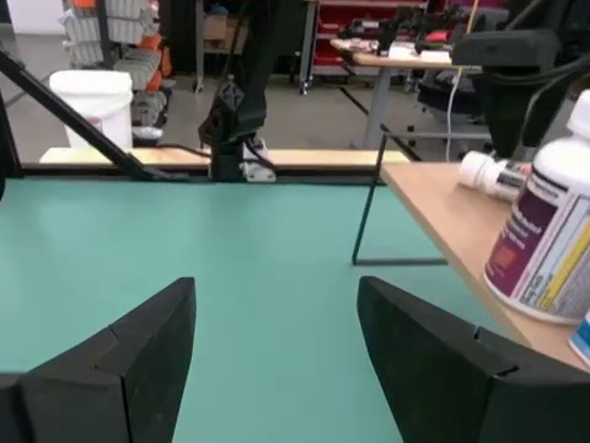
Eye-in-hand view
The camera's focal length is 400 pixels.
What is the current distance between the fingertips and the bottle at (559, 252) in mm? Write numbers in words. Two hundred three millimetres.
